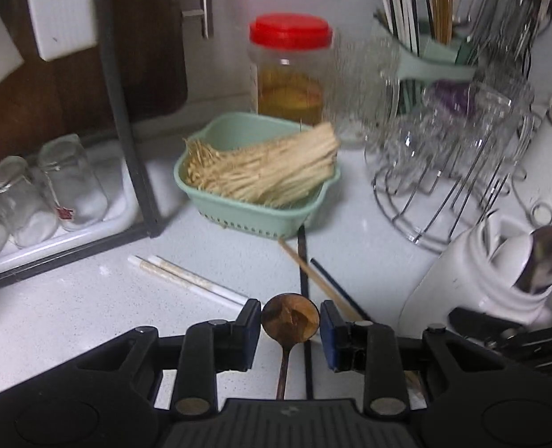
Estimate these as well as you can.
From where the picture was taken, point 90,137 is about 0.291 m away.
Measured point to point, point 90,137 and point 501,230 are 0.362 m apart.
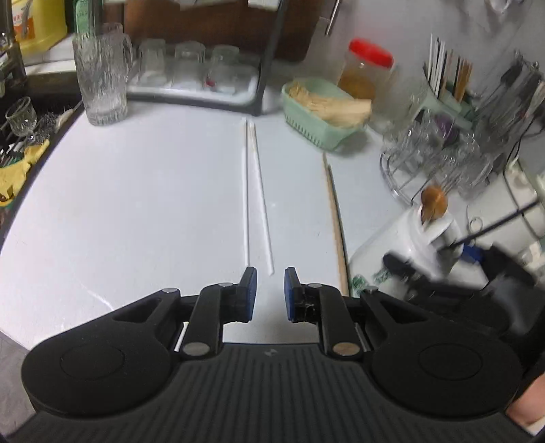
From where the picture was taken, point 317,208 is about 0.346 m away.
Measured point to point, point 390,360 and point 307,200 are 0.304 m apart.
